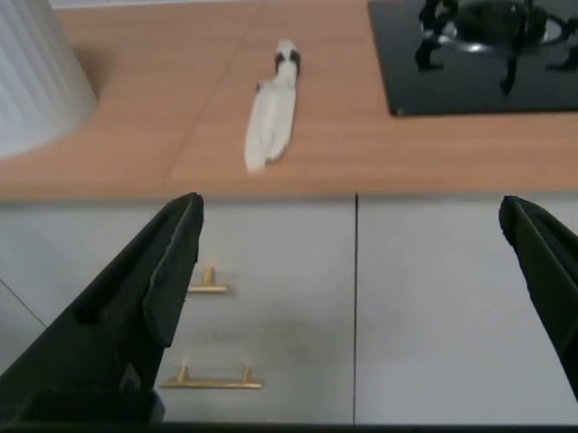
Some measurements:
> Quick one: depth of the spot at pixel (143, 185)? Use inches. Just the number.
13.8
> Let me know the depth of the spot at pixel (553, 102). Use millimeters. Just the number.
362
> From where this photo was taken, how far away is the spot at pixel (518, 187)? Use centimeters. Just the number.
29.8
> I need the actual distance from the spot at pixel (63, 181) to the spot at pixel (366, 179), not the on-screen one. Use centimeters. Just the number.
26.5
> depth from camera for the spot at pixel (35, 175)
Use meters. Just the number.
0.370
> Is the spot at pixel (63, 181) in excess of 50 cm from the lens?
No.
